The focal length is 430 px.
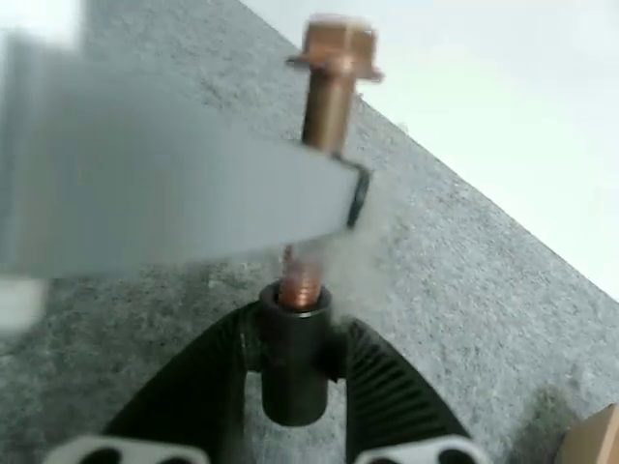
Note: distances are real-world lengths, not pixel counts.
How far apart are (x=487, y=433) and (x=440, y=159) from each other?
0.291 m

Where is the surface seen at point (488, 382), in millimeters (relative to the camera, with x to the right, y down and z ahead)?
(105, 93, 273)

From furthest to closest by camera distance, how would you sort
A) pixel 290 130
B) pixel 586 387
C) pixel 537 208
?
pixel 537 208 → pixel 290 130 → pixel 586 387

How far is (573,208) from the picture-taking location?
1.349ft

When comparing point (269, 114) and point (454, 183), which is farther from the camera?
point (454, 183)

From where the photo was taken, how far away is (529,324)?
0.334 m

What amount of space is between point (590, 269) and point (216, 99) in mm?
379

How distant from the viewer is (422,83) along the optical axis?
447 mm

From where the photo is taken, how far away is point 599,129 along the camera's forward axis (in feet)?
1.244

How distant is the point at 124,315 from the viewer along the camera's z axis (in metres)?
0.203

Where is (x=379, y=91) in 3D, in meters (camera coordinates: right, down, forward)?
(0.064, -0.154, 0.474)

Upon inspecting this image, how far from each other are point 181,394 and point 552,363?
30.3cm

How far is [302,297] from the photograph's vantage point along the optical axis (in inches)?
4.42

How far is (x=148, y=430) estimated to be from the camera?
0.249 feet

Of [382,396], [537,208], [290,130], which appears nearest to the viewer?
[382,396]

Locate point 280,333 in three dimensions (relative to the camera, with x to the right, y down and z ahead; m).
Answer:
(-0.010, 0.026, 0.111)

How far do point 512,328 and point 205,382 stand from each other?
28.4cm

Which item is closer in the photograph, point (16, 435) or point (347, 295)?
point (16, 435)

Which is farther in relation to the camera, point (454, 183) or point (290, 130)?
point (454, 183)

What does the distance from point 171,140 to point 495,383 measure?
0.279 m

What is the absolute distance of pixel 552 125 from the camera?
397mm

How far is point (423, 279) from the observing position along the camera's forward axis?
31.5 centimetres

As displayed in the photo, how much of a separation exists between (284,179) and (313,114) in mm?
31
